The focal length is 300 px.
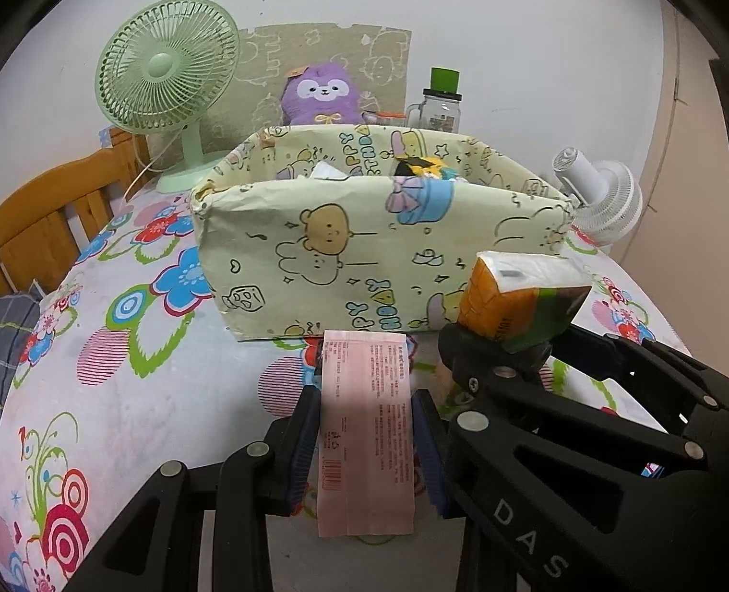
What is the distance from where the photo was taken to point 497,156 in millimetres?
196

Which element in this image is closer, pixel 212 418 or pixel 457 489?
pixel 457 489

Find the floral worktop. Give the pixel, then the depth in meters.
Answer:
(120, 390), 0.133 meters

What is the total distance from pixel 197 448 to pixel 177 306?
0.381 ft

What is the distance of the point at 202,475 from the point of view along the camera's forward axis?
6.1cm

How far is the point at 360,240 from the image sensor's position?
0.121m

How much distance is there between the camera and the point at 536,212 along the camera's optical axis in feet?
0.393

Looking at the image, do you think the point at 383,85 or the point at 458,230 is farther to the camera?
the point at 383,85

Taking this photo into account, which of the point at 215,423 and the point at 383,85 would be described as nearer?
the point at 215,423

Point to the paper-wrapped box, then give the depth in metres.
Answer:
(379, 242), 0.123 metres

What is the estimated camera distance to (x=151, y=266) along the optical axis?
9.06 inches

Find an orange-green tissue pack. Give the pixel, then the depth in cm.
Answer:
[518,294], 8.8 cm

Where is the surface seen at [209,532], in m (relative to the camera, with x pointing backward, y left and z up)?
(-0.086, 0.070, -0.103)

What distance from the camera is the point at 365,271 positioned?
0.444 ft

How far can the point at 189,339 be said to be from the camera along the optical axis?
16.9 cm

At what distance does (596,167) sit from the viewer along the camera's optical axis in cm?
59.8

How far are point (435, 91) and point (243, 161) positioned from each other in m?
0.429

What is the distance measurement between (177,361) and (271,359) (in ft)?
0.209

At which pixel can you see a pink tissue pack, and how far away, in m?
(365, 434), 0.105 m

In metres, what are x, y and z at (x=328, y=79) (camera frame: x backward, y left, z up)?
(-0.426, 0.063, 0.393)

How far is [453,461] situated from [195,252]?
0.272 m
